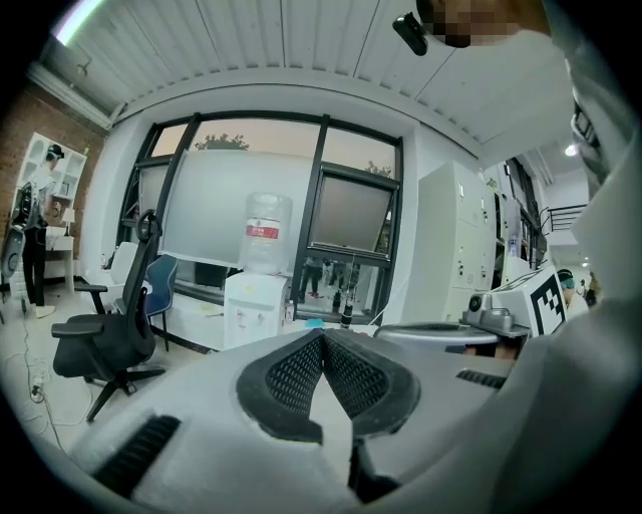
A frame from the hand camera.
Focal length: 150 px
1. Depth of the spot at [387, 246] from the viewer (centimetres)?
About 149.5 centimetres
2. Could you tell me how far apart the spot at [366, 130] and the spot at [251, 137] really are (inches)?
About 53.2 inches
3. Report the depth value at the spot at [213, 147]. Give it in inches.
About 53.7 inches
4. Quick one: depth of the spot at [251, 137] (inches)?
About 55.1 inches
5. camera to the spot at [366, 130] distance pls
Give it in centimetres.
About 145.7 centimetres
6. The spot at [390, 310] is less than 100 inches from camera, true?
Yes
